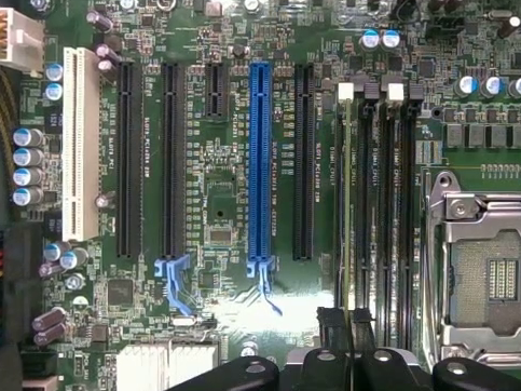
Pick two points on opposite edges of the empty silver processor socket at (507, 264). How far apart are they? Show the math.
True size ≈ 8.3 cm
Edge pixels: (506, 366), (509, 193)
Apparent size = √((509 − 506)² + (366 − 193)²) = 173 px
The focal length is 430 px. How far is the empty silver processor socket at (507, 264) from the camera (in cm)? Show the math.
Depth = focal length × true size ÷ apparent size = 430 × 8.3 ÷ 173 = 20.6 cm
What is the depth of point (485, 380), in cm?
8.9
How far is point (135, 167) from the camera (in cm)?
20.1
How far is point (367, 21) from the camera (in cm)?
20.4
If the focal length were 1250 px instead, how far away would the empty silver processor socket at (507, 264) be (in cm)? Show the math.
Depth = focal length × true size ÷ apparent size = 1250 × 8.3 ÷ 173 = 60.0 cm
